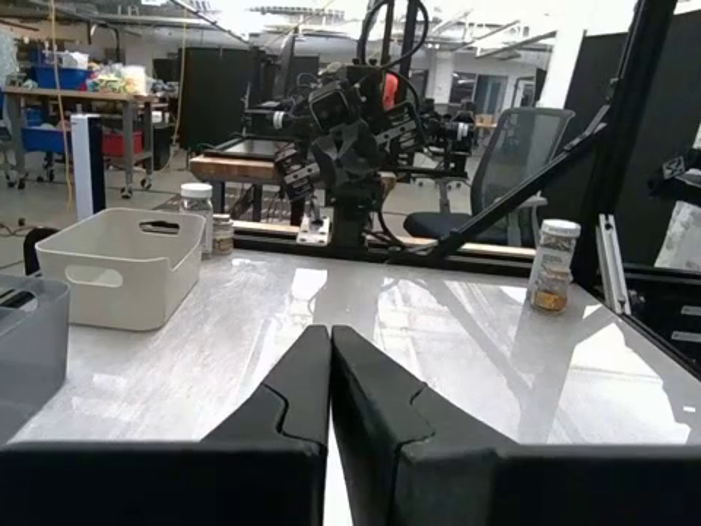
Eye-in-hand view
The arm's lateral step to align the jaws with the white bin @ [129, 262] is 16.7 cm to the left.
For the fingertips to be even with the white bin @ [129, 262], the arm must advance 33.7 cm.
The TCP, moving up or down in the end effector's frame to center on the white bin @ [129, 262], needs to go 9.7 cm down.
